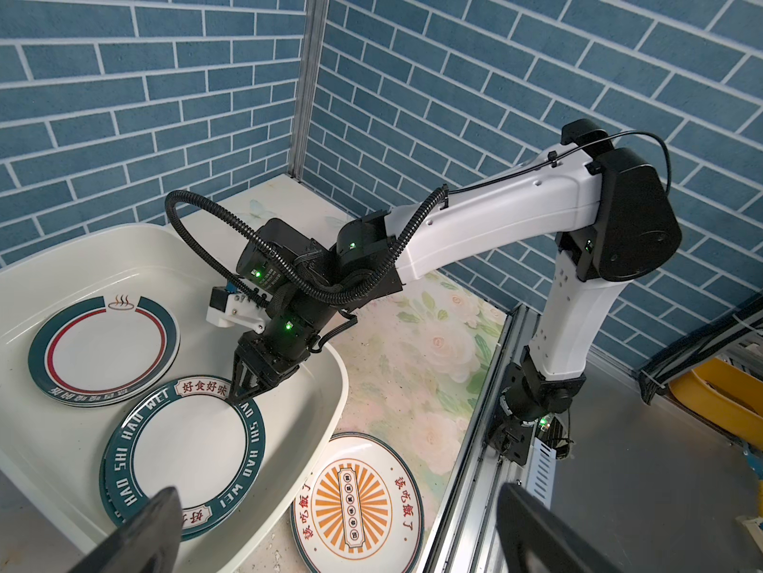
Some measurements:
You're looking through the wrist camera. How would you move to aim straight at the lettered plate located at (357, 506)?
Right: 3.0 centimetres / down: 32.5 centimetres.
From the jaws, how far left or right is the teal-lettered plate located at (189, 442)?
Left: 18.8 centimetres.
Given the gripper's current pointing direction, how far ahead of the fingertips is the lettered plate located at (357, 506)?
Approximately 21.4 centimetres.
What is the remaining forward travel for the fingers to reach the teal-lettered plate located at (189, 442)?
Approximately 24.0 centimetres.
